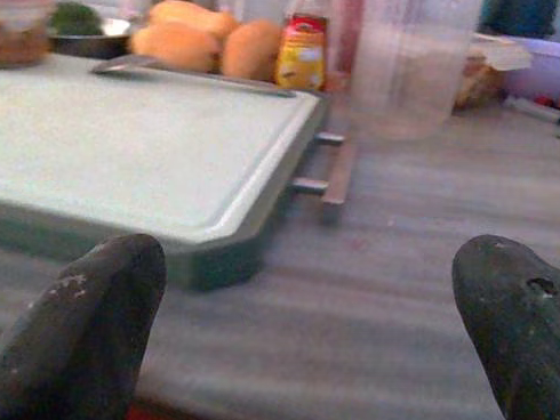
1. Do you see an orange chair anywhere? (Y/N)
N
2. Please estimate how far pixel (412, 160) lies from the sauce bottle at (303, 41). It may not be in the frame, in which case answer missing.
16.3 cm
